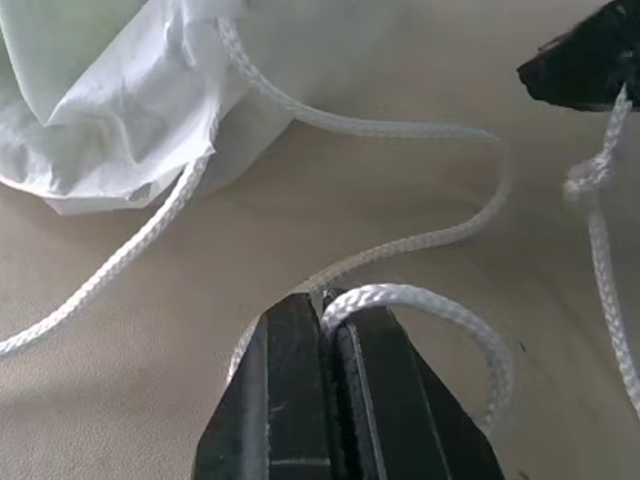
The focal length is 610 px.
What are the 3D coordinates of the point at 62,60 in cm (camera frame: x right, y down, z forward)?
(-5.1, -3.6, 11.8)

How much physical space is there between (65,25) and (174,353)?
6.7cm

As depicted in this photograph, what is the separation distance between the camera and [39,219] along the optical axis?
0.127 meters

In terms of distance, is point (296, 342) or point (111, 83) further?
point (111, 83)

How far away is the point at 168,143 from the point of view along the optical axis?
116mm

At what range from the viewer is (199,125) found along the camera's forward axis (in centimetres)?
11.3

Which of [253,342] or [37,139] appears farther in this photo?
[37,139]

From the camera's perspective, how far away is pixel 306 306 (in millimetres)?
95

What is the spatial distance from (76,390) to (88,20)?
72mm

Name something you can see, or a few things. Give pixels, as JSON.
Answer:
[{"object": "thin cord", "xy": [416, 302]}]

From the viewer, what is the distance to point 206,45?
0.106m

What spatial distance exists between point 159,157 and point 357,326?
0.058 meters

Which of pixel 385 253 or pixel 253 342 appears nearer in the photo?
pixel 253 342

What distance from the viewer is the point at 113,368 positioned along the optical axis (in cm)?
10.9

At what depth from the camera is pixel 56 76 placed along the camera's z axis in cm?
11.9

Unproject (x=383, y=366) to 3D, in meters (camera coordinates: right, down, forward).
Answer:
(0.008, 0.015, 0.073)

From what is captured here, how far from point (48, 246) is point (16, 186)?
18mm

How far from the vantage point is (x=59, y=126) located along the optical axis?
12.6cm
